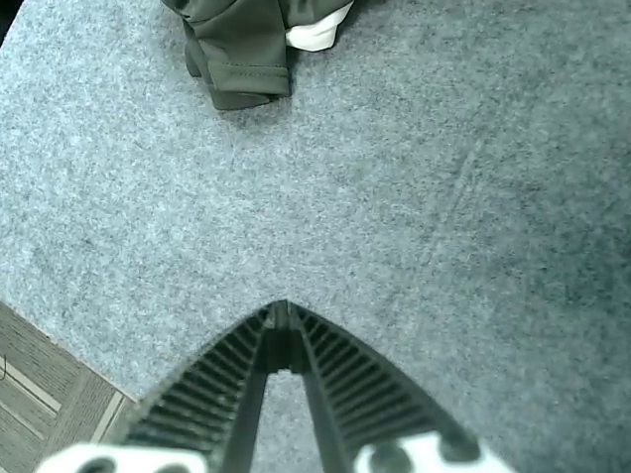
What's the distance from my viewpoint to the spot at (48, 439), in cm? 110.7
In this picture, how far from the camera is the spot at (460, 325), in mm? 264
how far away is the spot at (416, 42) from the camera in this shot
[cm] 28.7
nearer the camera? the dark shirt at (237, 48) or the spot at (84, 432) dark shirt at (237, 48)
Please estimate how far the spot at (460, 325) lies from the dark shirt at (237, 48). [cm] 22.2
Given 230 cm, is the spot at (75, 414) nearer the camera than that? yes
